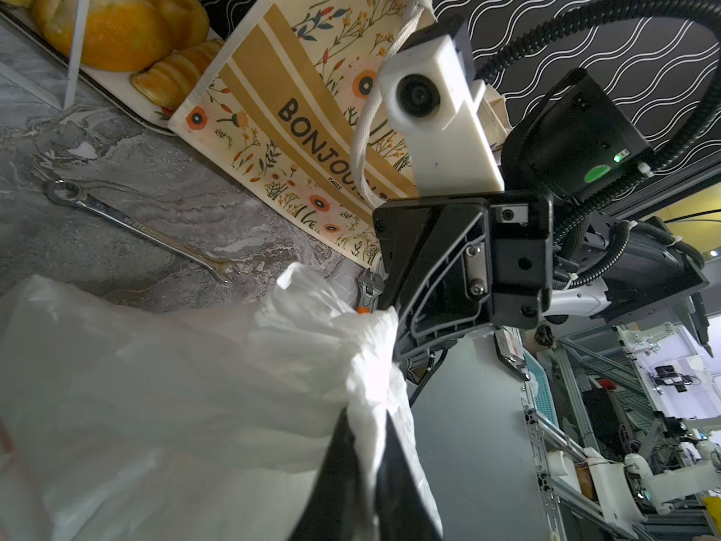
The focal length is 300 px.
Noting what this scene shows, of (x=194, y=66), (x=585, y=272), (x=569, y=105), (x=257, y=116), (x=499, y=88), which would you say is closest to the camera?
(x=569, y=105)

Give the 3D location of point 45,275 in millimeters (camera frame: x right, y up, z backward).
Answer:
(-255, -3, -252)

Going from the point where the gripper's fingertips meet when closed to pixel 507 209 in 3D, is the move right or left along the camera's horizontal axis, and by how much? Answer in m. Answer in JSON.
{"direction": "right", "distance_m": 0.076}

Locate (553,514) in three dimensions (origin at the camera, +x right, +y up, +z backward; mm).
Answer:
(394, -462, -633)

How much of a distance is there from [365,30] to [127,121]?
288mm

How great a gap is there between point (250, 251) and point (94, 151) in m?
0.18

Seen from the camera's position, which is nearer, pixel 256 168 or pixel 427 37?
pixel 427 37

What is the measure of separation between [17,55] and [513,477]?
89.9 centimetres

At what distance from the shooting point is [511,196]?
0.16 m

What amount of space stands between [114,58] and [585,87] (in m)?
0.46

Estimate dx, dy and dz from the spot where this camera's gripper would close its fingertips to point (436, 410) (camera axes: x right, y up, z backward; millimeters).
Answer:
(126, -171, -419)

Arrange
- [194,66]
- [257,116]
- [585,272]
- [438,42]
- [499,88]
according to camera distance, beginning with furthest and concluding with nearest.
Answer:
[499,88], [194,66], [257,116], [585,272], [438,42]

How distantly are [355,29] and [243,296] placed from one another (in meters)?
0.29

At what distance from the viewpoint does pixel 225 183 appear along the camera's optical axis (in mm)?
409

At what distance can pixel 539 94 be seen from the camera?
47.8 cm

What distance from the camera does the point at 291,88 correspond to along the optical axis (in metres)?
0.32

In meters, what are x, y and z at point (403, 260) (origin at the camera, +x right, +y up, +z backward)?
(0.021, 0.005, -0.148)

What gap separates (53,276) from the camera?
255 mm

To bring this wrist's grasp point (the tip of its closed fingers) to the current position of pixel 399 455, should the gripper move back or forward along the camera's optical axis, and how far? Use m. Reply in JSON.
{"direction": "back", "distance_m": 0.028}

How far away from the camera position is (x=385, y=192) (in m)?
0.40

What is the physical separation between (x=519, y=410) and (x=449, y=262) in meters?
0.74

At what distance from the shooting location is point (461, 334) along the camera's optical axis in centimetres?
16.1

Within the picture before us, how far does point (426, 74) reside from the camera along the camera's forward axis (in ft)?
0.42

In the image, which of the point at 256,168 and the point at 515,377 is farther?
the point at 515,377

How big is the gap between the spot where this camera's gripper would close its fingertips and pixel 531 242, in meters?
0.12

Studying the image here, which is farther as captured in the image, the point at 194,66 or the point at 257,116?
the point at 194,66

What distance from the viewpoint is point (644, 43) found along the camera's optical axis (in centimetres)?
40.8
